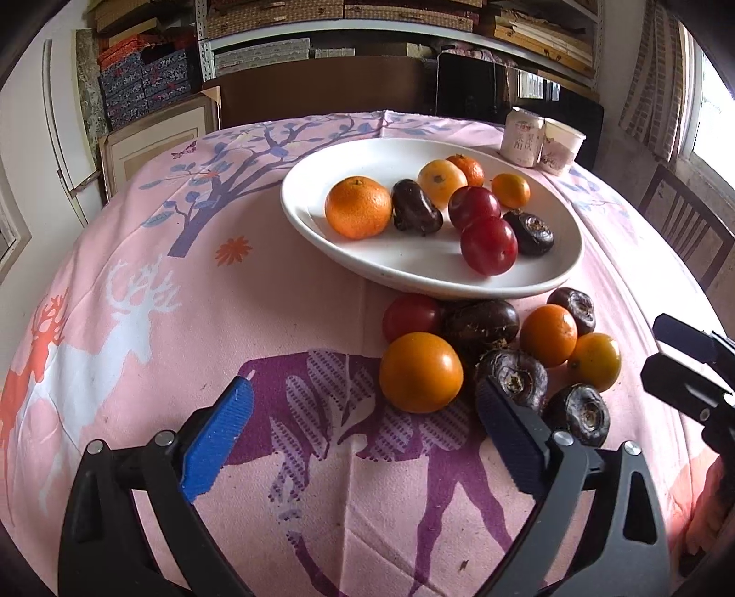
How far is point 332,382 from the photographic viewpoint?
0.458ft

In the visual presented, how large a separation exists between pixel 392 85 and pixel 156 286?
1124mm

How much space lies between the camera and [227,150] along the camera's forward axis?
0.37 metres

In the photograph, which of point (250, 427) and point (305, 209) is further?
point (305, 209)

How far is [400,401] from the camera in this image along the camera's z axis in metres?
0.12

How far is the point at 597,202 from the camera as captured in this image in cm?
28.9

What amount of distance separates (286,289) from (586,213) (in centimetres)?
36.2

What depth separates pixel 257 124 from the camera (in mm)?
467

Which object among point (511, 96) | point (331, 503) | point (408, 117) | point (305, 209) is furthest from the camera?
point (511, 96)

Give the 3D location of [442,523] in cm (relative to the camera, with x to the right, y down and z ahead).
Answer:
(3.4, 9.6, 9.2)

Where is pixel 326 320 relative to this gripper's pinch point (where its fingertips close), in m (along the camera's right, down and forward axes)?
(-0.021, -0.024, 0.034)

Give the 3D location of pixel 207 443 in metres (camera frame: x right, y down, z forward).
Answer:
(-0.049, 0.044, 0.071)

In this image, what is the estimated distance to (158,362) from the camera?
0.461 feet

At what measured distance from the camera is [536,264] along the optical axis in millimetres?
186

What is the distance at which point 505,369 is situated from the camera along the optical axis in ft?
0.40

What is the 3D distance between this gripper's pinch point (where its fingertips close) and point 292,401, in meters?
0.04

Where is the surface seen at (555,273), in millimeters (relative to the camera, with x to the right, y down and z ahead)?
(130, -20, 160)

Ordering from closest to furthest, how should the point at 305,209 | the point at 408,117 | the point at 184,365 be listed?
the point at 184,365, the point at 305,209, the point at 408,117

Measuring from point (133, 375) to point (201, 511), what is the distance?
3.82 inches

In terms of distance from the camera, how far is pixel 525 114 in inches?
11.85

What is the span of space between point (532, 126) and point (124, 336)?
0.53 m

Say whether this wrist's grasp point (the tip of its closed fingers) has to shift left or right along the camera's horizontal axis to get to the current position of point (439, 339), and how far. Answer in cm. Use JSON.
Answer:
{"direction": "right", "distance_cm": 3.3}

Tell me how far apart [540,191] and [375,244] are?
7.67 inches

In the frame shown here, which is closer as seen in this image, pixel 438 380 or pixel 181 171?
pixel 438 380

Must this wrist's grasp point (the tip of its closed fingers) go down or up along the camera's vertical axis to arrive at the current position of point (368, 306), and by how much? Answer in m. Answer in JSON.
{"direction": "up", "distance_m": 0.033}

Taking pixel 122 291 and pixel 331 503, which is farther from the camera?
pixel 122 291

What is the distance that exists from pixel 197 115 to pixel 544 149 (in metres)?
1.15
